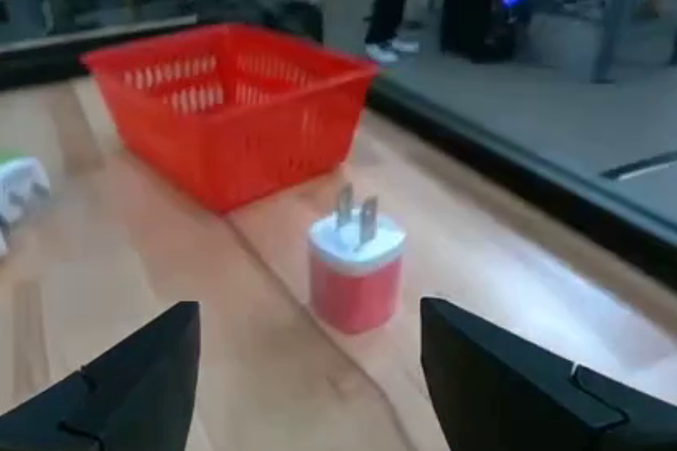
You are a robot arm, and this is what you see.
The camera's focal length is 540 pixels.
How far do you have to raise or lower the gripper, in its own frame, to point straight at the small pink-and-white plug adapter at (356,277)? For the arm to point straight at the small pink-and-white plug adapter at (356,277), its up/down shift in gripper coordinates is 0.9in down.
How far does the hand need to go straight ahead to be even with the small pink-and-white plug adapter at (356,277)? The small pink-and-white plug adapter at (356,277) is 2.8in ahead.
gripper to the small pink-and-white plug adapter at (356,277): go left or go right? It's right for the small pink-and-white plug adapter at (356,277).
